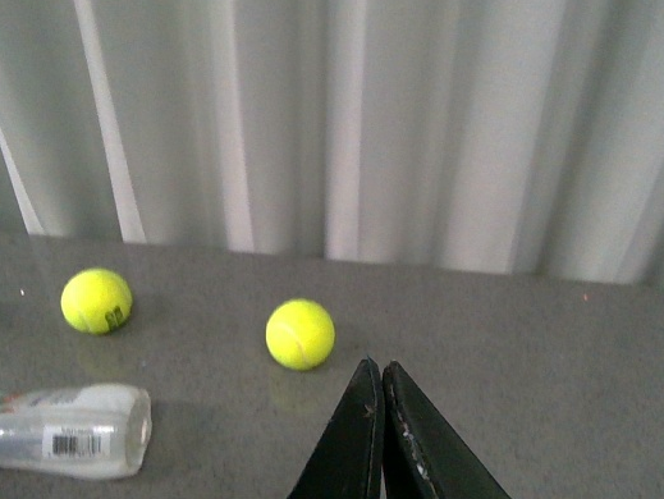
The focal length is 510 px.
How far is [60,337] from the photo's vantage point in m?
0.55

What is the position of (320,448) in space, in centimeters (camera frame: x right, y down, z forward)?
(-0.2, 2.9, 7.3)

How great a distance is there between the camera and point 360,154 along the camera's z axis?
24.36 inches

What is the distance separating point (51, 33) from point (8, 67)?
0.07 metres

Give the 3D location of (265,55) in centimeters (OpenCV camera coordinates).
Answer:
(-7.6, -22.2, 58.6)

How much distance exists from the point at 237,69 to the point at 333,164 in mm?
160

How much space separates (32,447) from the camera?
0.35m

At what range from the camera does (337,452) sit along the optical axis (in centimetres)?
7.2

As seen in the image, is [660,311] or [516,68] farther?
[660,311]

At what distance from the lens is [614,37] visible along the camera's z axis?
55.5cm

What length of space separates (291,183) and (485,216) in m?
0.26

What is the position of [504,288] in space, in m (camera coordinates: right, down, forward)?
(0.225, 0.051, 0.664)

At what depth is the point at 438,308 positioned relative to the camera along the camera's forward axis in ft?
2.03

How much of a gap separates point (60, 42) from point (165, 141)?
0.17 m

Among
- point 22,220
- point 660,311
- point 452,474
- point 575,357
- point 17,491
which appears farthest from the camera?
point 22,220

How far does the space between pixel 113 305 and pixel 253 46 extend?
0.32 m

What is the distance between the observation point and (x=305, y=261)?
0.71 m

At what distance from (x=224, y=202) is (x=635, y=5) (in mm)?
529

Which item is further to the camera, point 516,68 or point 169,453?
point 516,68

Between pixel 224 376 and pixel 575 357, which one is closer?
pixel 224 376

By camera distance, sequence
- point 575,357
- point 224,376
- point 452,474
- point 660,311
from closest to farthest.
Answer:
point 452,474 < point 224,376 < point 575,357 < point 660,311

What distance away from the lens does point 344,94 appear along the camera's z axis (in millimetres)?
591

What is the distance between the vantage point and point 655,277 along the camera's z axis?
698mm
